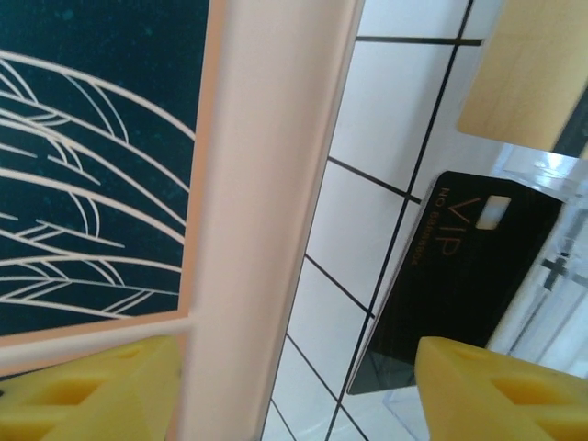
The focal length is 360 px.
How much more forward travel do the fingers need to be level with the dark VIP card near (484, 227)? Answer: 2.7 cm in the pointing direction.
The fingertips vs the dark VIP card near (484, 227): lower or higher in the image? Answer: The fingertips are lower in the image.
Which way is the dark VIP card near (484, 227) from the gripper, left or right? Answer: Looks like right.
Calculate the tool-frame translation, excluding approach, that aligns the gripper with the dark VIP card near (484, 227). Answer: Shift 5.6 cm to the right and 2.3 cm up.
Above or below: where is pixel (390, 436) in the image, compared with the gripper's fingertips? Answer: In the image, pixel (390, 436) is below the gripper's fingertips.
